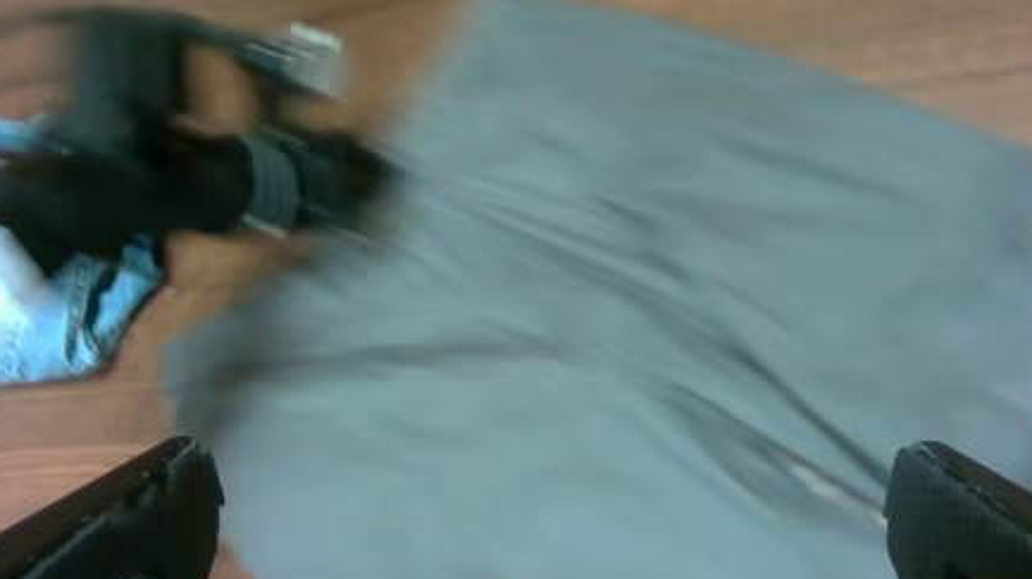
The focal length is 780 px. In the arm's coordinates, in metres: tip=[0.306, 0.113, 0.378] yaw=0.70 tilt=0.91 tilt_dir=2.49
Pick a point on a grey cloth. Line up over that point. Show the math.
Grey cloth: pixel (718, 279)
Spot straight below the gripper: (744, 548)
Error right in the image ≈ -0.001 m
Error up in the image ≈ 0.162 m
Image right, in the arm's axes = (cos(yaw), sin(yaw)) = (cos(0.70), sin(0.70)) = (0.765, 0.644)
Image up, in the arm's axes = (-sin(yaw), cos(yaw)) = (-0.644, 0.765)
Move = error right × image right + error up × image up = -0.001 × (0.765, 0.644) + 0.162 × (-0.644, 0.765) = (-0.105, 0.123) m
Goal = tip + move = (0.306, 0.113) + (-0.105, 0.123) = (0.201, 0.236) m
Length of the move = √((-0.105)² + 0.123²) = 0.162 m
Already lined up (within 0.02 m)? 0.162 ≥ 0.02, so no
